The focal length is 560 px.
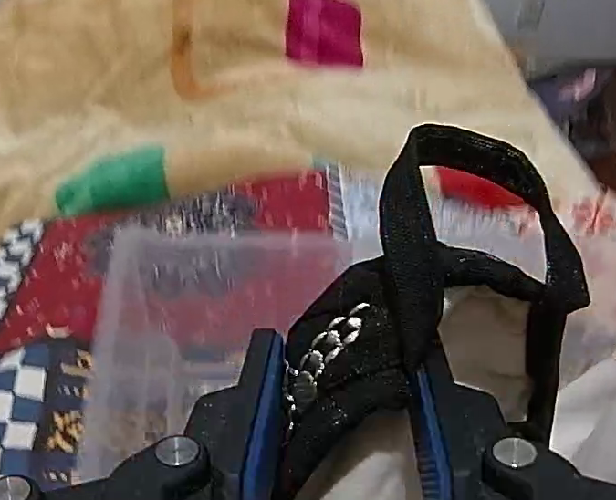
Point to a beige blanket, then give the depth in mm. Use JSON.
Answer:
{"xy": [257, 72], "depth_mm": 518}

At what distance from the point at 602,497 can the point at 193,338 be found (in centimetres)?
18.1

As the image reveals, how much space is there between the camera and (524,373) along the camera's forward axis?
0.126m

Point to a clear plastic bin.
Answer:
(203, 309)

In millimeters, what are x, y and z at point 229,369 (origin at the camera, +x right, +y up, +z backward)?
(-35, -53, -244)

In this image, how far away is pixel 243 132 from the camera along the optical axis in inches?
17.15

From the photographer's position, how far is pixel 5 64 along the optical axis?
50.4cm

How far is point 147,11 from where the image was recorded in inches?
19.91

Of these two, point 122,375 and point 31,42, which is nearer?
point 122,375

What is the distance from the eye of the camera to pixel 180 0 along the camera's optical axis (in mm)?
509

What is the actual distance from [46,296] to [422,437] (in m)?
0.269

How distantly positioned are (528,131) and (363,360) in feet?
1.725

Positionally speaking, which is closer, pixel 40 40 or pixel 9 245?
pixel 9 245

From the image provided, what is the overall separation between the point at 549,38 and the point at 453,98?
4.437 ft

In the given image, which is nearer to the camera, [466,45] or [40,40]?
[40,40]

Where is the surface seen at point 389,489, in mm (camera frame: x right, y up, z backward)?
(17, -53, -114)

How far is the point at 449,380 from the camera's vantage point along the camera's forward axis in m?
0.096

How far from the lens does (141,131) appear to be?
0.482 meters

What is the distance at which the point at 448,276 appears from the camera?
0.115 m
